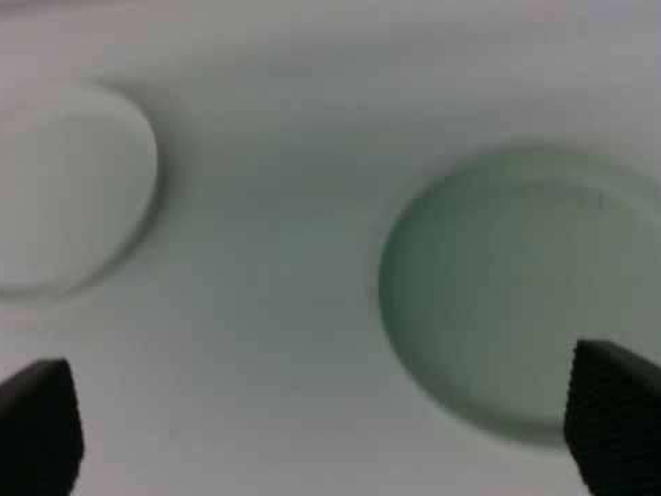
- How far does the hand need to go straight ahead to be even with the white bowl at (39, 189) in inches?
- Still 14.0 inches.
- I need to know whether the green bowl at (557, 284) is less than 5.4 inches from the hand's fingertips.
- no
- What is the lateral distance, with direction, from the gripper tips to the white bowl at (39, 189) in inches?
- About 8.1 inches left, I think.
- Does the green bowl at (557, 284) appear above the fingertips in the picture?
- Yes.
